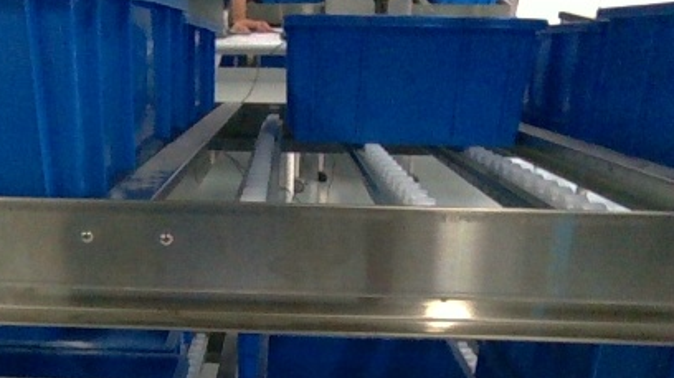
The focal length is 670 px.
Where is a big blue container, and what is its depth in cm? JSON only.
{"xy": [427, 81], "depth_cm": 89.4}
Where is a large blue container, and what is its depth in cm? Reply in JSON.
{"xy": [4, 81], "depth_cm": 44.3}
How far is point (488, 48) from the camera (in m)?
0.875
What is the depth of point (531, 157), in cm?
87.6
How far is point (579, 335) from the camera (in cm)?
49.0
